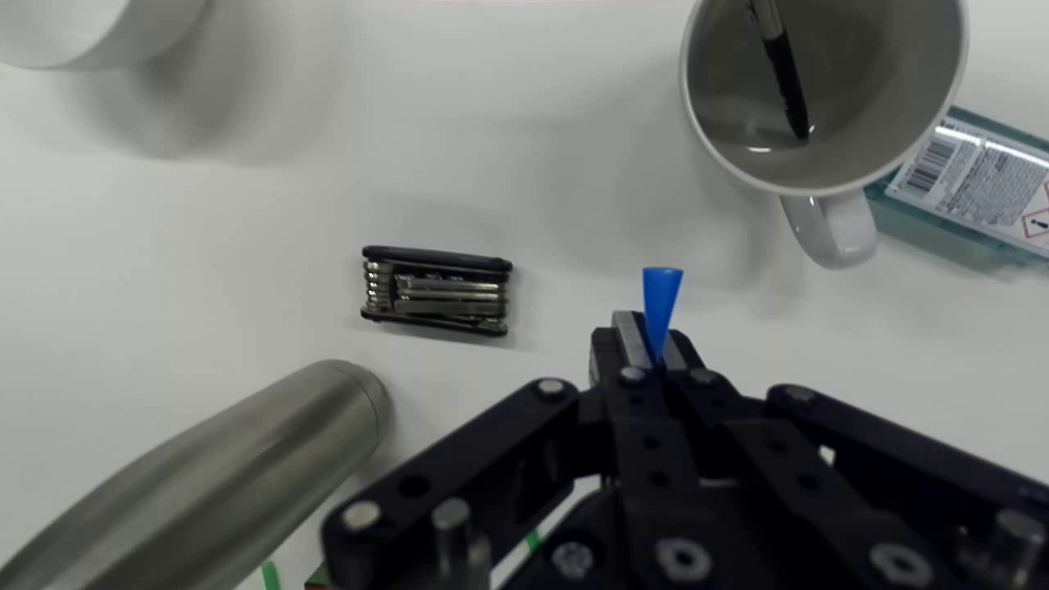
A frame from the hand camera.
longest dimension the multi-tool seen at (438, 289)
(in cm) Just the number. 8.3
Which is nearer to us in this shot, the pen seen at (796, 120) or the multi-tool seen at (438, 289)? pen
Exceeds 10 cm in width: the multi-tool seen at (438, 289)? no
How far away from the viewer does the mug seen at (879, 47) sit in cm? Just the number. 23.3
